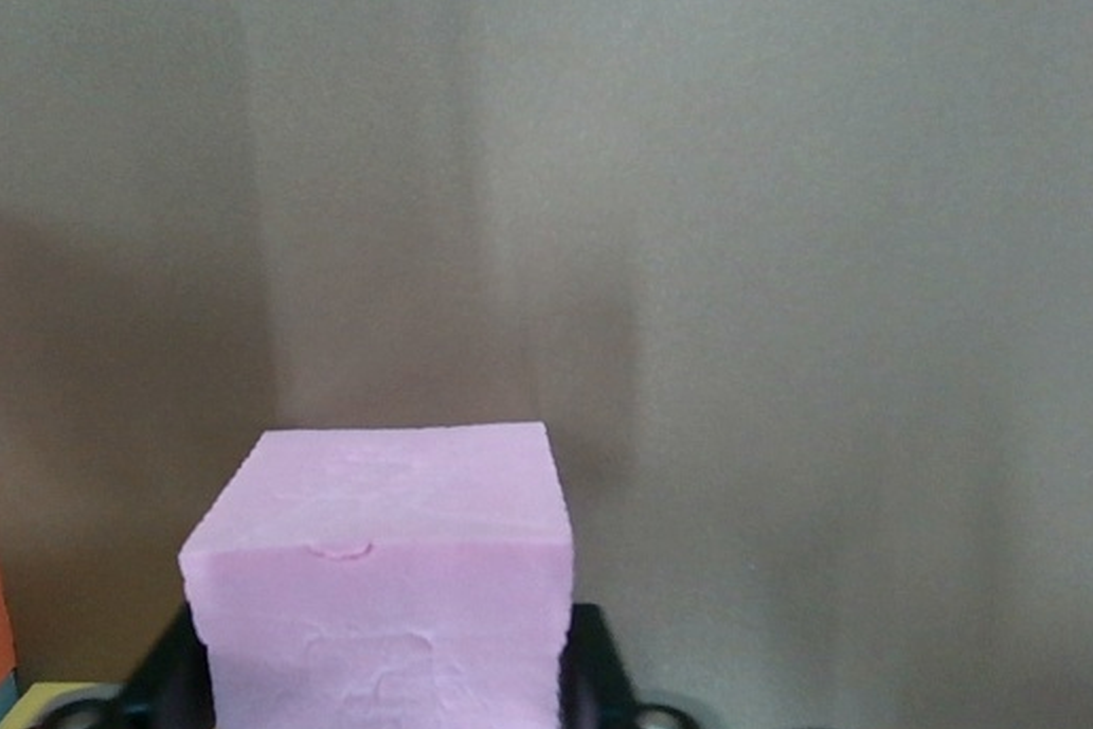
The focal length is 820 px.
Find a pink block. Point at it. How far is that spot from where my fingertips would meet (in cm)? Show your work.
Where the fingertips would meet: pixel (391, 668), depth: about 16.4 cm
Pink block: pixel (378, 577), depth: about 12.9 cm
Ahead = object depth - fingertip depth = 12.9 - 16.4 = -3.5 cm
Right of the fingertips: about 0.0 cm
Down from the fingertips: about -2.8 cm
Straight-line distance = sqrt(ahead^2 + right^2 + down^2) = sqrt((-3.5)^2 + 0.0^2 + (-2.8)^2) = 4.5 cm
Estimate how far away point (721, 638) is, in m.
0.192
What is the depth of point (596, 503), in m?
0.185
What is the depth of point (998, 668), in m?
0.190
